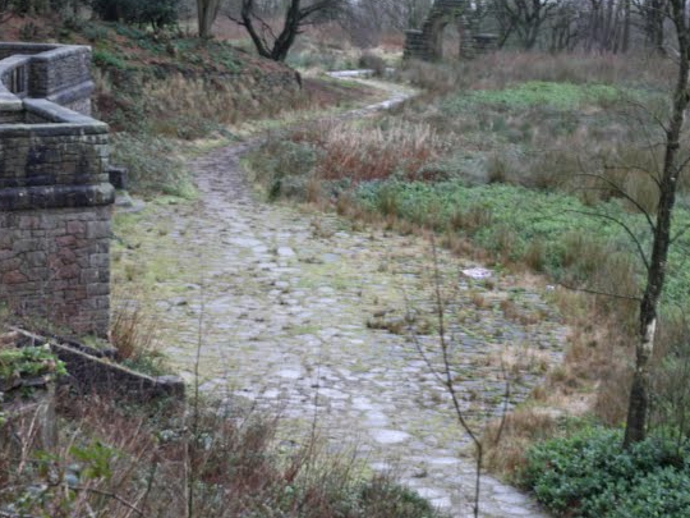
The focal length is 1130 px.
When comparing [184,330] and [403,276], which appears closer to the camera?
[184,330]

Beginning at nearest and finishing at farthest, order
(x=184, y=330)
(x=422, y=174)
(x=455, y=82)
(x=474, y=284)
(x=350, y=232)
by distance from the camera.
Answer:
(x=184, y=330) → (x=474, y=284) → (x=350, y=232) → (x=422, y=174) → (x=455, y=82)

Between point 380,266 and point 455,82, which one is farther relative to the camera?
point 455,82

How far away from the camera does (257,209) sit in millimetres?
19335

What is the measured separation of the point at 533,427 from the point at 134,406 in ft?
11.3

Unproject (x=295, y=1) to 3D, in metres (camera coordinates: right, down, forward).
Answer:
(-1.69, -8.80, 38.70)

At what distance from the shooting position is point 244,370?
10.9 m

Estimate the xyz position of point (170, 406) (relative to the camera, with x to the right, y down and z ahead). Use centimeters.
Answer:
(-133, 113, 856)

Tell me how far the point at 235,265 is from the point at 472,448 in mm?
6486

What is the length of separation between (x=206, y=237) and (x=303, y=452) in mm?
9470

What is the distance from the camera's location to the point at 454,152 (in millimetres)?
23517

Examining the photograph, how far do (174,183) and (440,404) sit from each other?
1059 centimetres

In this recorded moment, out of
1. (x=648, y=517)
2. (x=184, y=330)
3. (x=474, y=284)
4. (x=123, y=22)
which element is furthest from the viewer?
(x=123, y=22)

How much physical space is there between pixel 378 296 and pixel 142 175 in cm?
719

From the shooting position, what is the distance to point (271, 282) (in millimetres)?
14421

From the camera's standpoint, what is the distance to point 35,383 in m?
6.02

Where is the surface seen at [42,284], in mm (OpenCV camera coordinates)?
(-2929, 248, 10749)

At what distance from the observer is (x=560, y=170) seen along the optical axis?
68.7 ft

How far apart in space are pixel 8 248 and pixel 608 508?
5900 millimetres

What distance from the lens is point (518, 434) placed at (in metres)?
9.62

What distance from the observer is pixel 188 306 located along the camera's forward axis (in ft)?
42.8

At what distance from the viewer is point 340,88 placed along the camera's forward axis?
124 ft

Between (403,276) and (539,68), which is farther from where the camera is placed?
(539,68)
